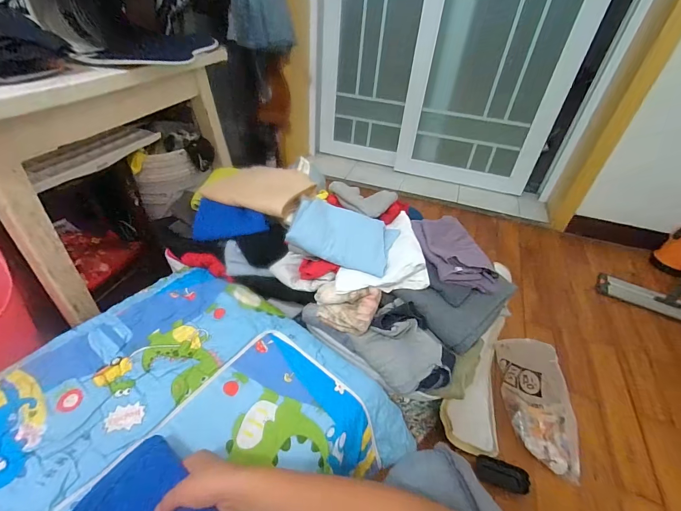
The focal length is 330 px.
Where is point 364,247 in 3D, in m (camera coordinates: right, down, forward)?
(0.048, -0.016, 0.688)

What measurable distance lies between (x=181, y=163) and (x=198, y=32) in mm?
476

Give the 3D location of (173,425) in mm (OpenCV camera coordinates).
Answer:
(-252, 257, 497)

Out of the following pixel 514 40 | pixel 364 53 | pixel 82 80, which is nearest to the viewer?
pixel 82 80

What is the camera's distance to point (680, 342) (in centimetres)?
114.9

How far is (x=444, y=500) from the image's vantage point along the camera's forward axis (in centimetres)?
36.9

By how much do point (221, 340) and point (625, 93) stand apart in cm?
150.8

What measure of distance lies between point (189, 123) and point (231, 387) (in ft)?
2.89

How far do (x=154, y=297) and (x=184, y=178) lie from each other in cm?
47.4

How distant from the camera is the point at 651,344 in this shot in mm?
1069

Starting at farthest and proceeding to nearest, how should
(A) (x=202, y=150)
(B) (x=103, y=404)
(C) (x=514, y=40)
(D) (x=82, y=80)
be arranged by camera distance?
(C) (x=514, y=40), (A) (x=202, y=150), (D) (x=82, y=80), (B) (x=103, y=404)

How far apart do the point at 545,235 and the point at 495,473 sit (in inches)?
42.11

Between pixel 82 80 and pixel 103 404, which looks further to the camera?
pixel 82 80

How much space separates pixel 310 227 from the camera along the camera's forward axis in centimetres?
71.4

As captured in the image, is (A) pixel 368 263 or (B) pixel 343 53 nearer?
(A) pixel 368 263

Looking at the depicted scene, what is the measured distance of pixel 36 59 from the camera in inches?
23.90

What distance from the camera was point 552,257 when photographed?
4.512ft

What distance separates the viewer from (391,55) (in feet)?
5.17

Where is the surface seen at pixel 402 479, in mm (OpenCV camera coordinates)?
(72, 264, 398)

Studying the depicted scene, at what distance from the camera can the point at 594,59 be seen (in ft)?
4.45

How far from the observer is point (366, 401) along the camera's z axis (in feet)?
1.87

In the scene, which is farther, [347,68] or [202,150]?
[347,68]

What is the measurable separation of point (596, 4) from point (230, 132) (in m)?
1.51
